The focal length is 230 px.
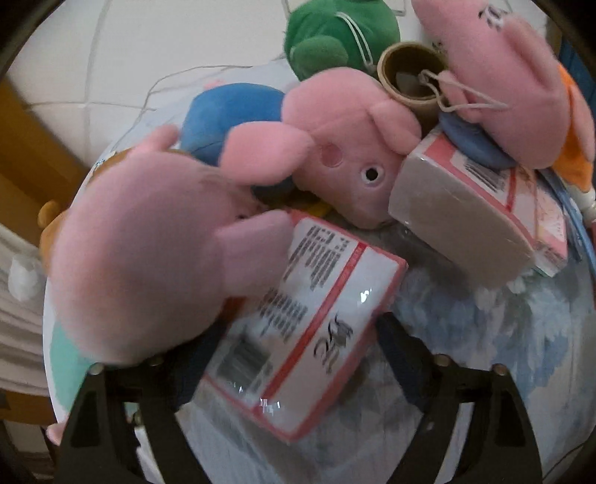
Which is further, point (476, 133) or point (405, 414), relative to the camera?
point (405, 414)

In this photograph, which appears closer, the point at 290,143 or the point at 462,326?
the point at 290,143

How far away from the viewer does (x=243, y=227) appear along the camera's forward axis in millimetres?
87

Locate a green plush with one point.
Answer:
(335,33)

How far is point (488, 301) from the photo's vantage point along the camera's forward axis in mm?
122

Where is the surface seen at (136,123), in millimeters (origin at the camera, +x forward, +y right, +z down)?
(377, -375, -290)

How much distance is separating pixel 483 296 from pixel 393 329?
0.10 metres

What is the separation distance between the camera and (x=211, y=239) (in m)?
0.08

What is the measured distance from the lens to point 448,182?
88mm

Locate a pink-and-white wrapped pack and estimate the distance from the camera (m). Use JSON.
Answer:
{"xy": [313, 319], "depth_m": 0.110}

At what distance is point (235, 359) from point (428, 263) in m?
0.14

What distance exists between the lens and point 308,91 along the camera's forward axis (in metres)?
0.12

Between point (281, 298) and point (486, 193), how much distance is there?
0.384 ft

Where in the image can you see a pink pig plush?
(149,260)

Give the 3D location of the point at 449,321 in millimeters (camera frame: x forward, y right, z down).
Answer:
(125, 103, 50)

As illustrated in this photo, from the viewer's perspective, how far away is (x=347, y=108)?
0.372ft

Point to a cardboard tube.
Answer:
(409, 78)

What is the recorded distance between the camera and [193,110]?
0.15 meters

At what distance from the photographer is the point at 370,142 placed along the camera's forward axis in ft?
0.39

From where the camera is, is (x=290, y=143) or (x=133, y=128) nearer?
(x=290, y=143)

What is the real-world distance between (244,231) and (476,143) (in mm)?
123
